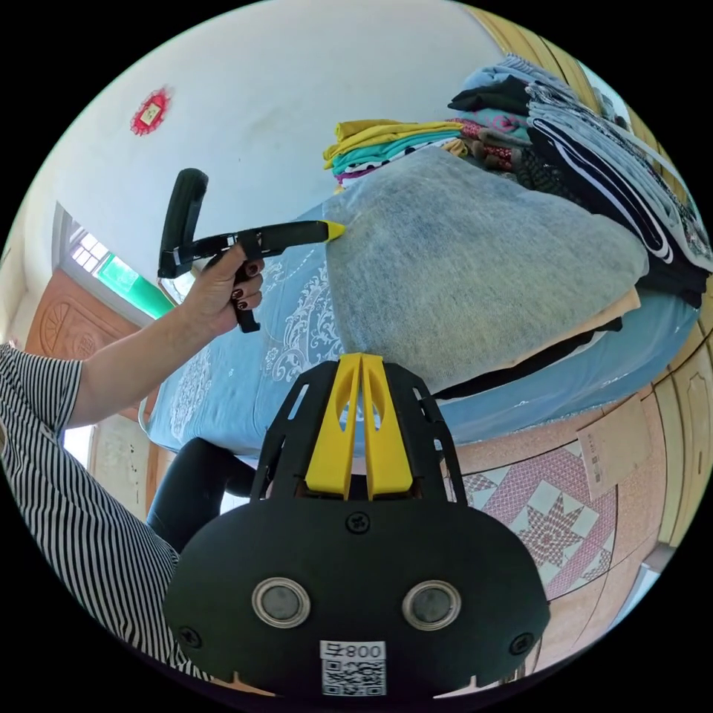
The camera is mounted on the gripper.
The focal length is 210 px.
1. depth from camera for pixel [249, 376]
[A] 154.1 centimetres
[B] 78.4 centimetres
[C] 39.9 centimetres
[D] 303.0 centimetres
[C]
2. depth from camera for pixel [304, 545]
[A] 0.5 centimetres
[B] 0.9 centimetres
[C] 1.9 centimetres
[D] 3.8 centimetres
[D]
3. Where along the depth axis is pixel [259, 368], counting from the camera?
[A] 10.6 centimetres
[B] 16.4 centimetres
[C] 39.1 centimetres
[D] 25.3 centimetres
[C]
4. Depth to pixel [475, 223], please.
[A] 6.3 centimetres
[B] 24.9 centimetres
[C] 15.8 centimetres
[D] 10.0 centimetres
[C]
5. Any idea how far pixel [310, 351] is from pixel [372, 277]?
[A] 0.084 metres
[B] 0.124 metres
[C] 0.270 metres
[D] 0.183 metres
[D]
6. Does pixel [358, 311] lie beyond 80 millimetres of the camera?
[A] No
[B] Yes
[B]
